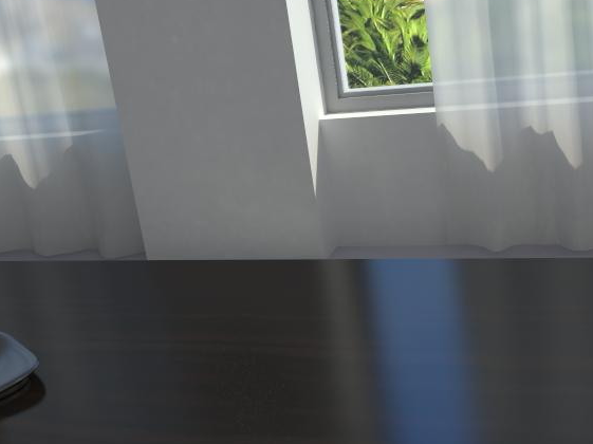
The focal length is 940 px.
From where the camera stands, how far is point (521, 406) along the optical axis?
2.39 ft

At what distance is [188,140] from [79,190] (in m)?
0.67

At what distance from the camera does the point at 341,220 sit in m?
3.55

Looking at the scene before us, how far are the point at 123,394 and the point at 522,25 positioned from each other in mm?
2497

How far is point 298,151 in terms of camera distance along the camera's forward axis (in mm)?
3343

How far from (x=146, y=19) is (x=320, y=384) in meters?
2.76

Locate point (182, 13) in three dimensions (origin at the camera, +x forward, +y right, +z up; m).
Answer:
(3.31, -0.41, 0.75)

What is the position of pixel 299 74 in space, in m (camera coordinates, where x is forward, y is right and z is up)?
(3.26, 0.01, 0.52)

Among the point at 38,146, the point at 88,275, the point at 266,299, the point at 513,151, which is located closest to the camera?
the point at 266,299

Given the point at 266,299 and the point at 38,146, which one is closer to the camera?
the point at 266,299

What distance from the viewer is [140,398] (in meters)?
0.83

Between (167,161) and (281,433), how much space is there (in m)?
2.87

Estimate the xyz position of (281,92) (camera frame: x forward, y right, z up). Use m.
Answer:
(3.28, -0.05, 0.46)

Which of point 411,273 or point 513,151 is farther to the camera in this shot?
point 513,151

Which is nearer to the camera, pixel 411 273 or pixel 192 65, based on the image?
pixel 411 273

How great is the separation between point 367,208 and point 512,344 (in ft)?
8.78

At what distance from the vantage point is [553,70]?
3.02m

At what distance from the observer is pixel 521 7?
3014mm

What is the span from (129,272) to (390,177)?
7.72ft

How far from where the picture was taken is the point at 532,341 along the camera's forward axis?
82cm

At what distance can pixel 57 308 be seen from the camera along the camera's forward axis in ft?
3.49

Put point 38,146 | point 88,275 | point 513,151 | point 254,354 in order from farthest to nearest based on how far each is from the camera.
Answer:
point 38,146, point 513,151, point 88,275, point 254,354

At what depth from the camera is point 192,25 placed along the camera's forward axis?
3313 mm
